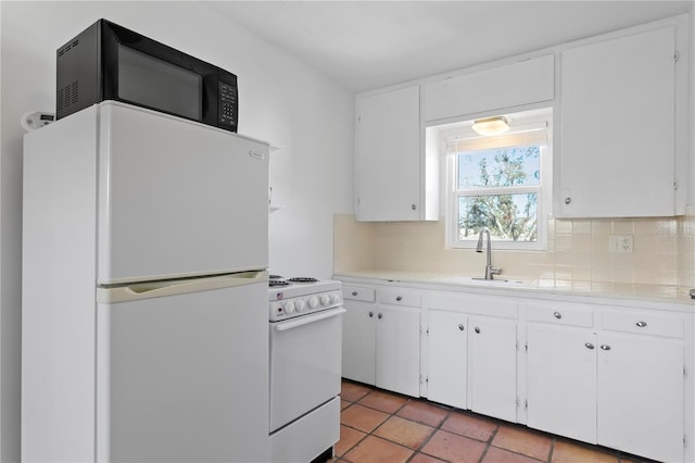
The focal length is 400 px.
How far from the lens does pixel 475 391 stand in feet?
8.58

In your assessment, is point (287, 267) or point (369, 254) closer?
point (287, 267)

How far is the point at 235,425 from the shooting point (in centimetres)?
153

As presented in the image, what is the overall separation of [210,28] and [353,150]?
1.60 metres

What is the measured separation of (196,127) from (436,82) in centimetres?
226

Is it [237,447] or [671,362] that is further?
[671,362]

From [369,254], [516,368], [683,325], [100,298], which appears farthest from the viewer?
[369,254]

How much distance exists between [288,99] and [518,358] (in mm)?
2295

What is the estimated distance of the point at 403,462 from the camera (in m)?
2.12

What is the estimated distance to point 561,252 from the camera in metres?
2.92

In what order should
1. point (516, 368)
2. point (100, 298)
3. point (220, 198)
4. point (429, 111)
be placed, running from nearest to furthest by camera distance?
point (100, 298) < point (220, 198) < point (516, 368) < point (429, 111)

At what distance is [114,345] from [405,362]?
7.09 ft

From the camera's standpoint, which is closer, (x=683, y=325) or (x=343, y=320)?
(x=683, y=325)

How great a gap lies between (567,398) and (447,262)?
1.38 meters

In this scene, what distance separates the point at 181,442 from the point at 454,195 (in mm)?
2774

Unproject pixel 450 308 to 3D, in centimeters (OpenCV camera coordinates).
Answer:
(70, 52, 271)

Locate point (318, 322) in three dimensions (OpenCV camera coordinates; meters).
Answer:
(-0.15, 0.47, 2.05)

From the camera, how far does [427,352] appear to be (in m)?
2.81

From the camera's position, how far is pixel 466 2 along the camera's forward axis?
2189 millimetres

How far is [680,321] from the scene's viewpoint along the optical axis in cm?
204

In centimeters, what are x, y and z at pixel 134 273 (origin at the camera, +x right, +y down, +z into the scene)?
(-65, 13, 121)

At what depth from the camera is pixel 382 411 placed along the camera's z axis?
2711 mm

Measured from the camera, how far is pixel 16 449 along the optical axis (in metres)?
1.54
